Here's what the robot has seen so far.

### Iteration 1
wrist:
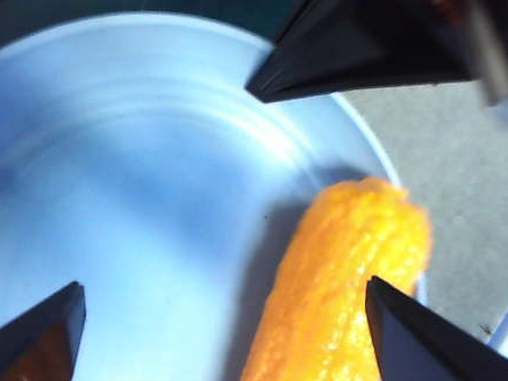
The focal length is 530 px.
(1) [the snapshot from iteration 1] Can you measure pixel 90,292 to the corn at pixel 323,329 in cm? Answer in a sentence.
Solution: I'd say 9.3 centimetres.

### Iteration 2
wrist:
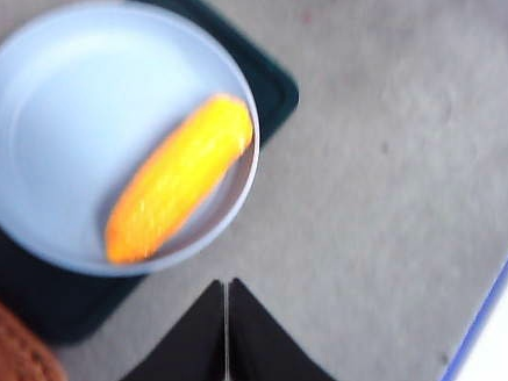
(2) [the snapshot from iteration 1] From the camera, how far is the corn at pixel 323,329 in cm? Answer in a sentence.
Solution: The corn at pixel 323,329 sits about 20.8 centimetres away.
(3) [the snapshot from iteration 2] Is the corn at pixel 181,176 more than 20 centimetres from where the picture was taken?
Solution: yep

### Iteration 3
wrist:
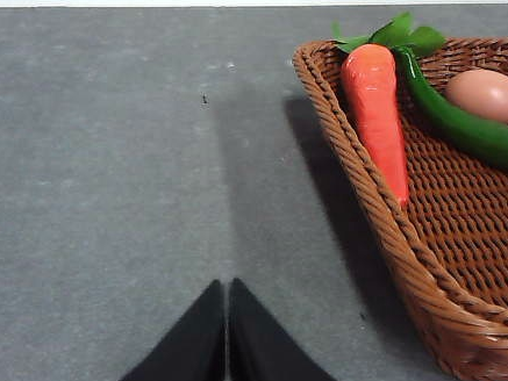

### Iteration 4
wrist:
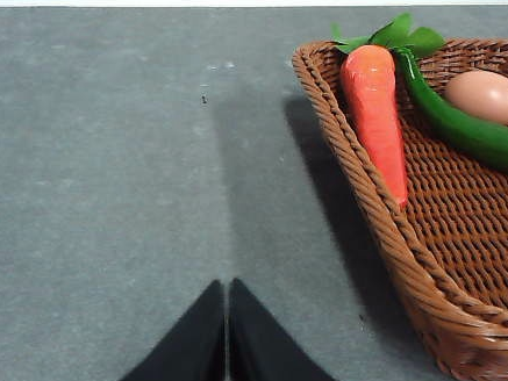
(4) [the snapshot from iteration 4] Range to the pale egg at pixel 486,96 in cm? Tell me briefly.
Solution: Close to 39.9 centimetres.
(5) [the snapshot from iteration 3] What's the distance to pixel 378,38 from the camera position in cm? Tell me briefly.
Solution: Estimated at 40.7 centimetres.
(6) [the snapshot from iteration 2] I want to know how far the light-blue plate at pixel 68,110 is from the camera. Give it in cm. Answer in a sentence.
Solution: It's 39.5 centimetres away.
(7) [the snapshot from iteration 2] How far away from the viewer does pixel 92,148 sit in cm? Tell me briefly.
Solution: 39.0 centimetres, roughly.
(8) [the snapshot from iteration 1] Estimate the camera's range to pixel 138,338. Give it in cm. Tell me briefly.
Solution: About 21.6 centimetres.
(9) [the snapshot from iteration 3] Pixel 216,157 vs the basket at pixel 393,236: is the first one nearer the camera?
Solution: nope
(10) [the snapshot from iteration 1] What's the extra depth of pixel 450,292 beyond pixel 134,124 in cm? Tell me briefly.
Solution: Just about 11.8 centimetres.
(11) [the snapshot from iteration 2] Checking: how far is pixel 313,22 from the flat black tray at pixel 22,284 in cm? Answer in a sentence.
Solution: It comes to 32.4 centimetres.
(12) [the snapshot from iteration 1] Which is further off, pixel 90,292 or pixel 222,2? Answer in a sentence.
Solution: The farther one is pixel 222,2.
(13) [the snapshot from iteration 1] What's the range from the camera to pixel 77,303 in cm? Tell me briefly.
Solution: 11.7 centimetres or so.
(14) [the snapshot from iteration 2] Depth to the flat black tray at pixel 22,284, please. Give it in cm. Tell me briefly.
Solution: 34.9 centimetres.
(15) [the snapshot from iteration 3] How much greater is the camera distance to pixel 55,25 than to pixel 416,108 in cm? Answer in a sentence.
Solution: Pixel 55,25 is 20.6 centimetres farther back.
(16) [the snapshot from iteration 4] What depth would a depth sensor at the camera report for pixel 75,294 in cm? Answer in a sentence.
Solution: The camera is 28.0 centimetres from pixel 75,294.
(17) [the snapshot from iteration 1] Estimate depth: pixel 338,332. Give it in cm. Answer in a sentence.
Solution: It's about 20.7 centimetres away.
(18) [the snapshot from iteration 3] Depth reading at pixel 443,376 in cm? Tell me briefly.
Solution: About 25.1 centimetres.
